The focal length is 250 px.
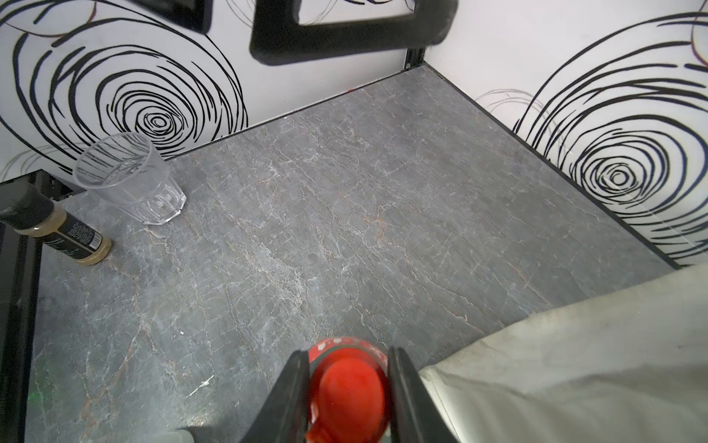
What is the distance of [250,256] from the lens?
0.322m

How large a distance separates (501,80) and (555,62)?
0.277 feet

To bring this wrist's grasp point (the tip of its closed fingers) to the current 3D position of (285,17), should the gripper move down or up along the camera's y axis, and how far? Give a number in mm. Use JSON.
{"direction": "up", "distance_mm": 122}

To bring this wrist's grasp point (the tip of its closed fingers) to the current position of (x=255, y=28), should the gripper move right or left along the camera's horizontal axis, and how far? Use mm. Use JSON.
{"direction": "left", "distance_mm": 35}

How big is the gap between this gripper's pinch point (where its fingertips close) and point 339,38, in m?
0.117

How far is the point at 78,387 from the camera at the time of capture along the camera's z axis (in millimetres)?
253

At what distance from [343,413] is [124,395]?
0.308 m

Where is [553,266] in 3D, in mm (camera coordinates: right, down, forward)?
(261, 54, 310)

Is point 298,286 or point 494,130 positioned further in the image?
point 494,130

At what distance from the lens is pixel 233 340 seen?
0.898 ft

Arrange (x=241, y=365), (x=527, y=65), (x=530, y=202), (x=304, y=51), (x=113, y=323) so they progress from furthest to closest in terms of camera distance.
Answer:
(x=527, y=65) → (x=530, y=202) → (x=113, y=323) → (x=241, y=365) → (x=304, y=51)

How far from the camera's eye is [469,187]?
0.373 m

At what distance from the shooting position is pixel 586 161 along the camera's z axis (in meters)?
0.383

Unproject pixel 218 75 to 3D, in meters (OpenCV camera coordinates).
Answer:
(-0.220, -0.231, 0.424)

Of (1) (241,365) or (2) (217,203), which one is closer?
(1) (241,365)

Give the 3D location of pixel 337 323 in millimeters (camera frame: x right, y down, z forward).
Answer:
(-11, 109, 281)

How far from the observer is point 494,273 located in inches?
12.10

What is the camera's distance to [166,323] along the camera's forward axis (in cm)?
28.3

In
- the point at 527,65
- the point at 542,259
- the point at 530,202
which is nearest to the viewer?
the point at 542,259

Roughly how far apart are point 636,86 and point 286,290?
0.502 meters

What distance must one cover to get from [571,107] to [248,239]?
1.689 feet

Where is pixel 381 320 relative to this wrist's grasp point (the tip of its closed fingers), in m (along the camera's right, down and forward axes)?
(0.039, 0.055, 0.187)

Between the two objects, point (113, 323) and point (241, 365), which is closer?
point (241, 365)

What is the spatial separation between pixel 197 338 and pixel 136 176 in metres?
0.184

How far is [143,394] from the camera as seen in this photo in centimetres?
25.0

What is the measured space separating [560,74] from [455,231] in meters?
0.287

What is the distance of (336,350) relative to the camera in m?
0.091
